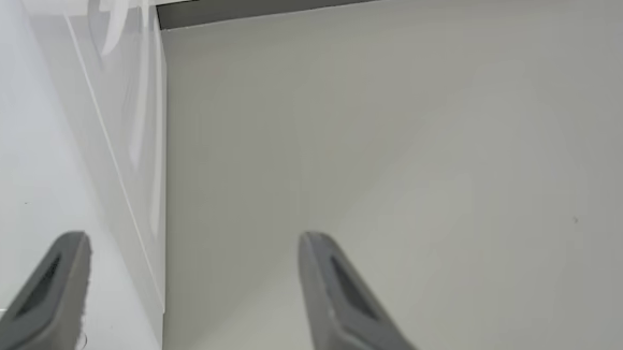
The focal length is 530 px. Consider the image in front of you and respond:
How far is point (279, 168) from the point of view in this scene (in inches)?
26.18

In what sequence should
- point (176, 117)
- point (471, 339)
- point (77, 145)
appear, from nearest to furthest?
point (77, 145)
point (471, 339)
point (176, 117)

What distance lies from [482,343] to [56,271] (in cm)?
49.7

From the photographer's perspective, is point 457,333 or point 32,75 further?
point 457,333

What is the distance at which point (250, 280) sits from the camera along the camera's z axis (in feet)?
1.810

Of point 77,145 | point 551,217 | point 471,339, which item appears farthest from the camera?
point 551,217

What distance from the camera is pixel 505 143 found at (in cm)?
69.8

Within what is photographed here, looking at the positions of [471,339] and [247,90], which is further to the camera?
[247,90]

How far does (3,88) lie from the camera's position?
22.1 cm

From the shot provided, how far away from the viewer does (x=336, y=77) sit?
783 mm

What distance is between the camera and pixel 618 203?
25.14 inches

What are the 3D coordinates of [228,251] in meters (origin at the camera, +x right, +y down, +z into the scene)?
(-0.091, 0.084, 0.576)

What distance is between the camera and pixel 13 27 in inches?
7.93

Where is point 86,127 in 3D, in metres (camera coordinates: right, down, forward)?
(-0.124, -0.028, 0.278)

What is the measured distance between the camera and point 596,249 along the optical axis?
59.7cm

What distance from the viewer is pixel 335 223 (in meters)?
0.606

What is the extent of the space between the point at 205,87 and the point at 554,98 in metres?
0.457

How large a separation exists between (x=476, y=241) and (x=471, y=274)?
43mm

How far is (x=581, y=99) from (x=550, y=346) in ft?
1.174

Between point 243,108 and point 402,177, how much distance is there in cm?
23.5

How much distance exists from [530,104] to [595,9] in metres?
0.249

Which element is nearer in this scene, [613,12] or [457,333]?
[457,333]

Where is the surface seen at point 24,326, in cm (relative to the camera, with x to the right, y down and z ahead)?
(-4.5, 2.4, 7.5)
